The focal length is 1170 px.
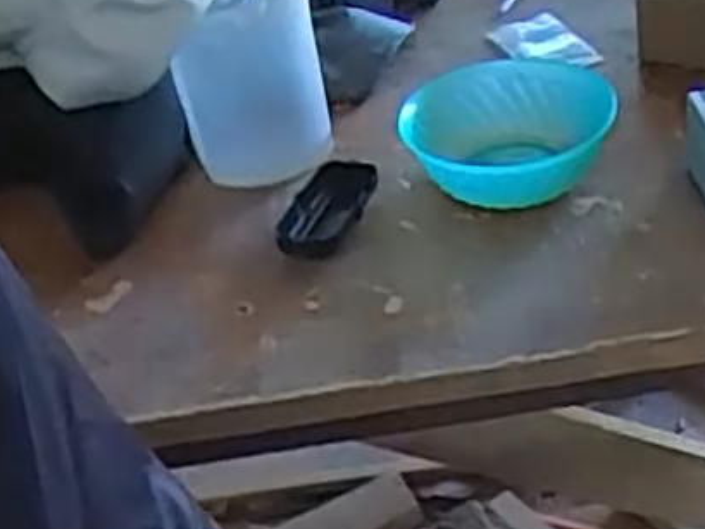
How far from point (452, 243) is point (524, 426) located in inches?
6.22

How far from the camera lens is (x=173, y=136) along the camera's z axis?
1.006 metres

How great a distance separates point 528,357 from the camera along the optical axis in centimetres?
76.5

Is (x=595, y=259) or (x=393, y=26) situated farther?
(x=393, y=26)

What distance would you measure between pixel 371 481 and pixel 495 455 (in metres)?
0.592

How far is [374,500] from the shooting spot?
1.500 metres

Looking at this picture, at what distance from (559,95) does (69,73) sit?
41.0cm

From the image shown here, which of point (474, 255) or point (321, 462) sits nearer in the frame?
point (474, 255)

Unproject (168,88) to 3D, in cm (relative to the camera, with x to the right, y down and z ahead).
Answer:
(-15.3, -14.7, 98.3)

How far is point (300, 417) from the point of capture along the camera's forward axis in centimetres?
79.6

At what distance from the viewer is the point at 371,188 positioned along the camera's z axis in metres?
0.958

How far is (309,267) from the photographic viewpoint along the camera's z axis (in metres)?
0.905

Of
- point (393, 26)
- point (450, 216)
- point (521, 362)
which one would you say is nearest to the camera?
point (521, 362)

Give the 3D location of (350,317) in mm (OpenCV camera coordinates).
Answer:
(-1, 39, 854)

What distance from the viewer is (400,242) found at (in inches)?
36.31

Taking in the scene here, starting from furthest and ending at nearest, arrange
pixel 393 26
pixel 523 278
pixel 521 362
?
1. pixel 393 26
2. pixel 523 278
3. pixel 521 362

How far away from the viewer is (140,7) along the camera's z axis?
901mm

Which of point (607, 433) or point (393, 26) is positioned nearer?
point (607, 433)

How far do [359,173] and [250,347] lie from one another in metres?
0.202

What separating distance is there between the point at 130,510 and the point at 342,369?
0.480m

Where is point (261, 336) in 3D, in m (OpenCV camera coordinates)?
(-0.065, 0.052, 0.841)

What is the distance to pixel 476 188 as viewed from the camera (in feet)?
2.935

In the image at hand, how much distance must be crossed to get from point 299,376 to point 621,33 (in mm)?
556
